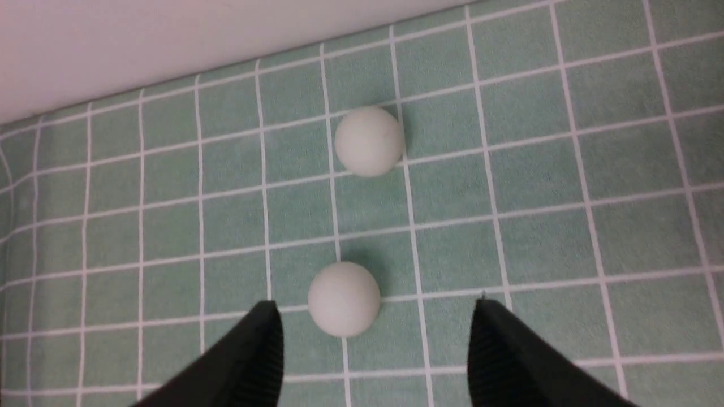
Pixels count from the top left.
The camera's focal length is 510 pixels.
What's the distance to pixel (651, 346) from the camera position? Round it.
26 centimetres
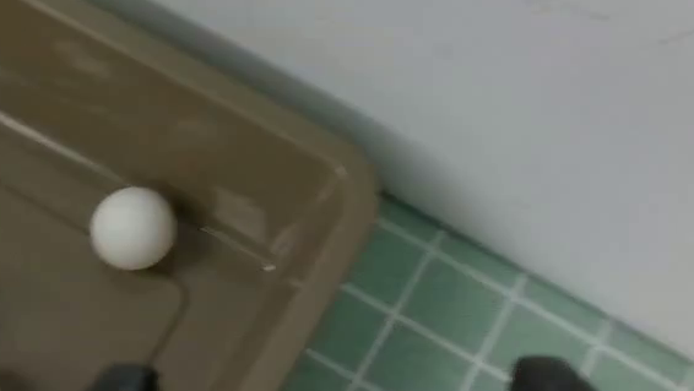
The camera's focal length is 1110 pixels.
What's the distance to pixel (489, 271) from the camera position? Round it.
59 centimetres
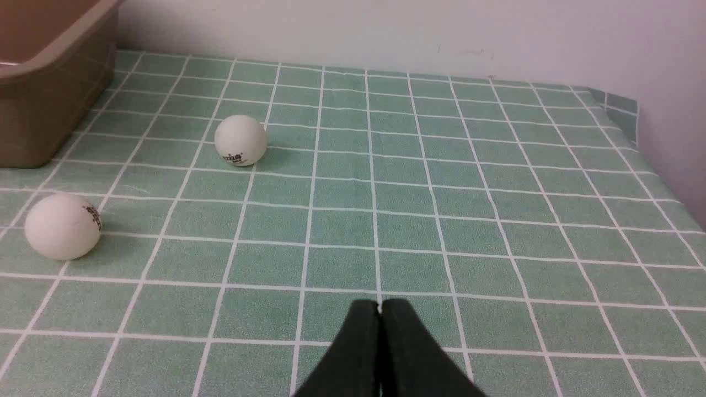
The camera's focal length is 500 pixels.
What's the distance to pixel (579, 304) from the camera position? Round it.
31 centimetres
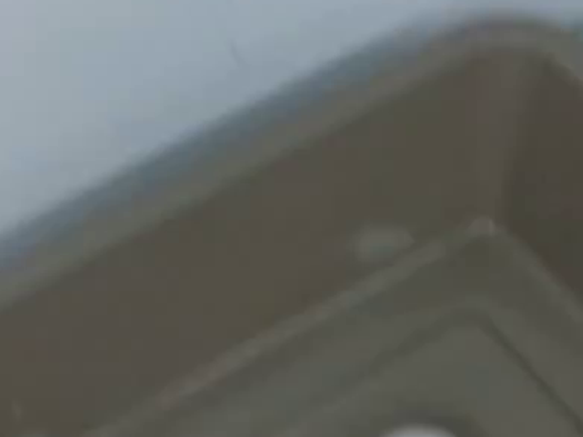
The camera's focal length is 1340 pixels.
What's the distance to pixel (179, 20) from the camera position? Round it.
44 centimetres
